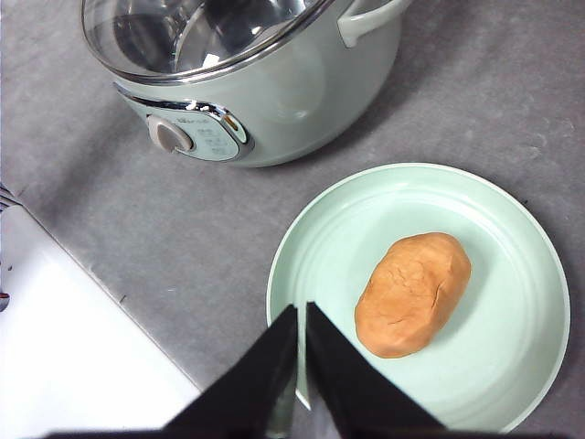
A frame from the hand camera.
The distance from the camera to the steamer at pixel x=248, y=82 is 27.5 centimeters.
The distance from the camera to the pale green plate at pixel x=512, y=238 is 28.9 centimeters.
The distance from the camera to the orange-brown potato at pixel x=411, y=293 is 24.8 centimeters.
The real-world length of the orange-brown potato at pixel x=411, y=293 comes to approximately 8.8 centimeters.
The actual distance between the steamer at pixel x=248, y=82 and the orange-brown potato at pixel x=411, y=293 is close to 17.1 centimeters.
